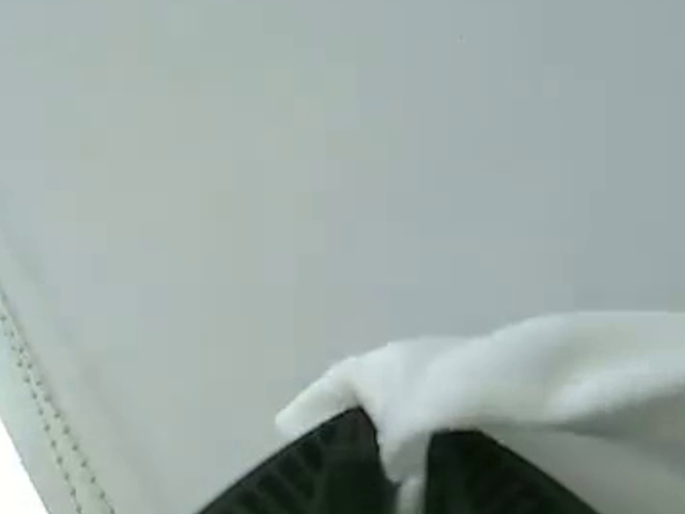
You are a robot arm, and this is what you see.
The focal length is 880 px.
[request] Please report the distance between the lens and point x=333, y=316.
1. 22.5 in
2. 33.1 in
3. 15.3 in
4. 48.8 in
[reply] 1. 22.5 in
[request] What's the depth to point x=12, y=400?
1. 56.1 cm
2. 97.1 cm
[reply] 1. 56.1 cm
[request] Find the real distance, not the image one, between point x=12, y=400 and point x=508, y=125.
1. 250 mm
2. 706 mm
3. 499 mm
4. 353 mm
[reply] 4. 353 mm
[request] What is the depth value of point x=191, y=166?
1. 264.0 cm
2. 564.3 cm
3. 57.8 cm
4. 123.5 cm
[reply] 3. 57.8 cm
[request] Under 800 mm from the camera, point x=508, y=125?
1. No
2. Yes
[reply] 2. Yes
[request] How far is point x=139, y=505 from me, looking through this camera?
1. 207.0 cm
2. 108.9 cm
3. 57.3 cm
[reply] 3. 57.3 cm
